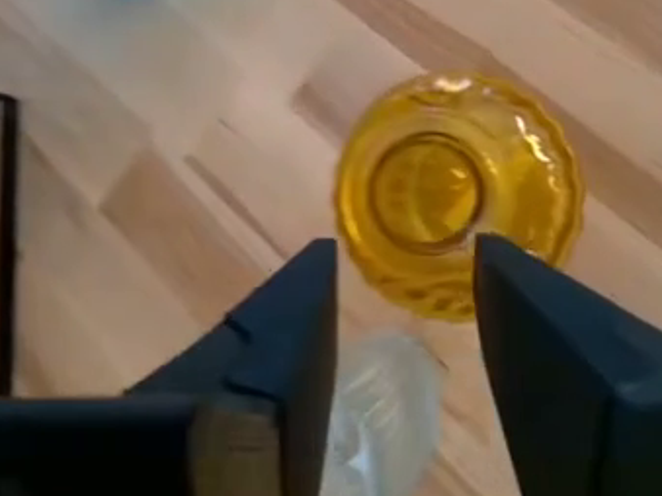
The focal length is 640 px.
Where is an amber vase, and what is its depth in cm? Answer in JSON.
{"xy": [454, 190], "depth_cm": 13.1}
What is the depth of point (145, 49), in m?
0.28
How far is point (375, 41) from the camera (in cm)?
23.8
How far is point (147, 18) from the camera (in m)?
0.28
